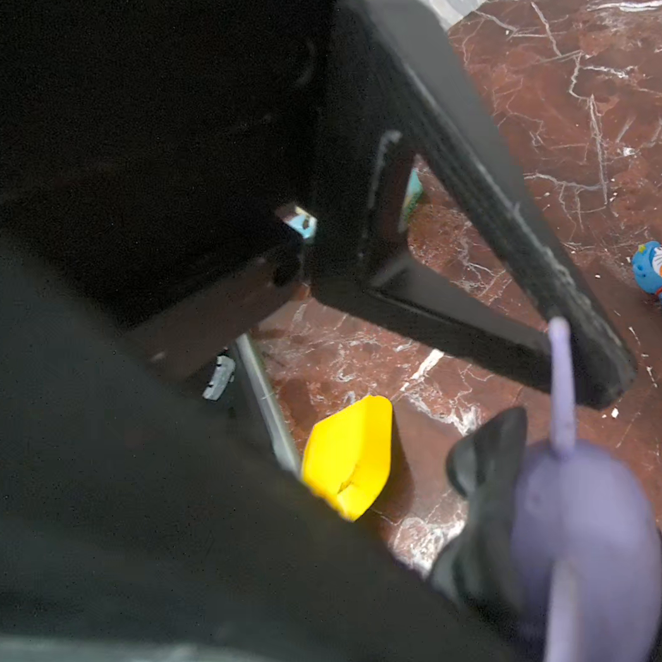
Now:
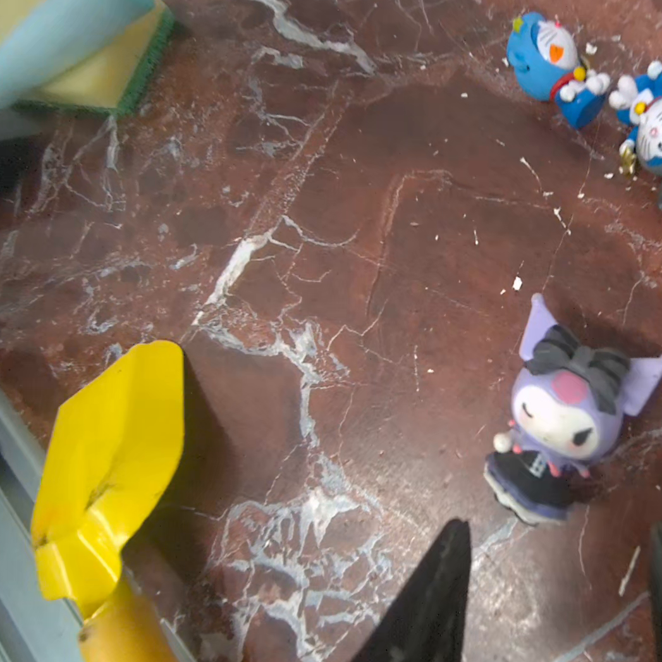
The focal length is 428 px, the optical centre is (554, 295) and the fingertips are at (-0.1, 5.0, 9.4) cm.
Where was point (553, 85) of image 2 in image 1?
[658, 288]
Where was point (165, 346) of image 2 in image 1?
[383, 400]
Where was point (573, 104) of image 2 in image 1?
out of view
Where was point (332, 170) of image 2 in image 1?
[504, 308]
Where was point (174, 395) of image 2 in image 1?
[386, 435]
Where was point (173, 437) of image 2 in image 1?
[385, 463]
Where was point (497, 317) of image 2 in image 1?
[598, 433]
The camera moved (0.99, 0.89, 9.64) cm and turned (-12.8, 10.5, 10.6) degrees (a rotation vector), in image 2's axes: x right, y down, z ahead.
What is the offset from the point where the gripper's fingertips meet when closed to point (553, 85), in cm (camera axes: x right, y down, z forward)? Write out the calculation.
Match in image 1: (658, 288)
Lens distortion: small, but non-square pixels can throw off triangulation
Depth ≈ 18.3 cm
Right of the camera ≈ 0.0 cm
Down from the camera ≈ -8.4 cm
From the fingertips = (right, down, depth) - fingertips = (0.0, -8.4, 18.3) - (-0.1, 5.0, 9.4) = (0.1, -13.4, 8.9) cm
Would closing now pinch that exact spot? no
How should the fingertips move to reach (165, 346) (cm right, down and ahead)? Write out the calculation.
Match in image 1: (383, 400)
Lens distortion: small
Corrected for the turn = (383, 400) rotated by (12.8, -10.5, -10.6) degrees = (308, 346)
Shift in x = 308 - 165 = 143 px
Pixels from centre = 308 - 554 = -246 px
Depth = (focal length · move right - pixels from centre · move ahead) / shift = (428 · 0.99 - (-246) · 9.64) / 143 = (423.72 - (-2371.44)) / 143 = 2795.16 / 143 = 19.5 cm
Right of the camera = (x - centre x) · depth / focal length = (165 - 554) · 19.5 / 428 = -17.7 cm
Down from the camera = (y - centre y) · depth / focal length = (346 - 295) · 19.5 / 428 = 2.3 cm
From the fingertips = (right, down, depth) - fingertips = (-17.7, 2.3, 19.5) - (-0.1, 5.0, 9.4) = (-17.6, -2.7, 10.1) cm
Would closing now pinch that exact spot? no
